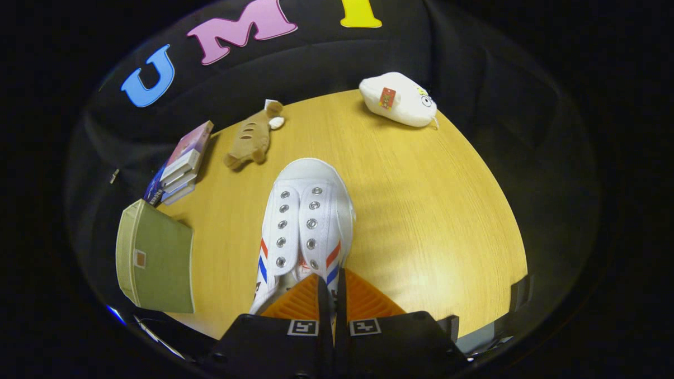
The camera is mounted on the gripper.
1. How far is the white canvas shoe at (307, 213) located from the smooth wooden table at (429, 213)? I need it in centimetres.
Approx. 20.6 centimetres
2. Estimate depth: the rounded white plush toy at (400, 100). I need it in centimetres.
Approx. 31.4 centimetres
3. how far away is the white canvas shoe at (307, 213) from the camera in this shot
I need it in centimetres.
Approx. 15.1 centimetres
